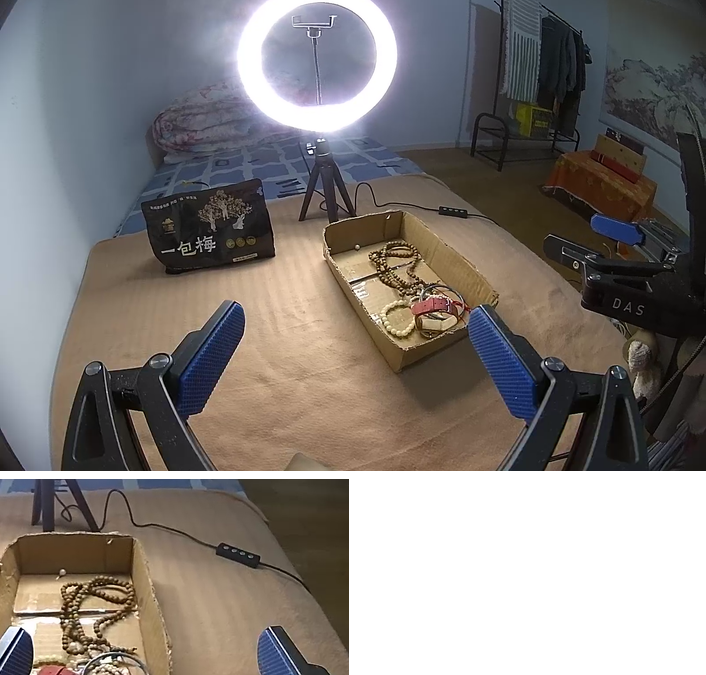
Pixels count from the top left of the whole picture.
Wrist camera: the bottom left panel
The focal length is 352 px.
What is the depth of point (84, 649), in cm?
36.0
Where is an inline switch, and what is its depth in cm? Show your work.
Location: (238, 553)
Opposite edges: (215, 547), (259, 563)
Span in pixels = √((259 − 215)² + (563 − 547)²) = 47 px
Real span ≈ 7.3 cm
Depth = focal length × real span ÷ span in pixels = 352 × 7.3 ÷ 47 = 54.7 cm
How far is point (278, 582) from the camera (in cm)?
48.7
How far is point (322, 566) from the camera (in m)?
1.105
